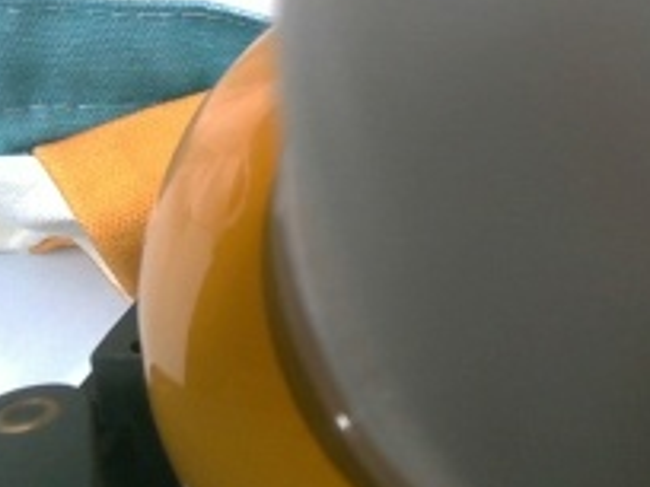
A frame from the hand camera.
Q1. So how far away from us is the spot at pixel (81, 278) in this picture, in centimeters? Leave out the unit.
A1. 21.3

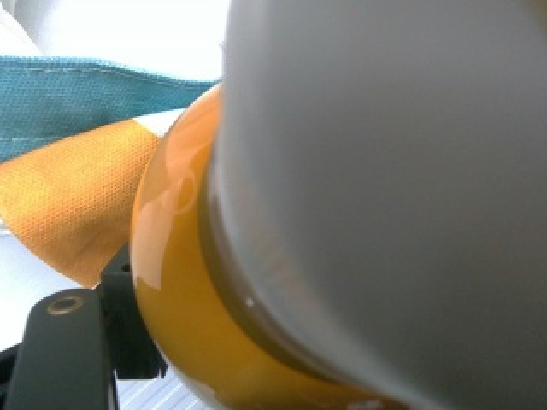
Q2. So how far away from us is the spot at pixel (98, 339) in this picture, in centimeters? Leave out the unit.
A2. 6.7

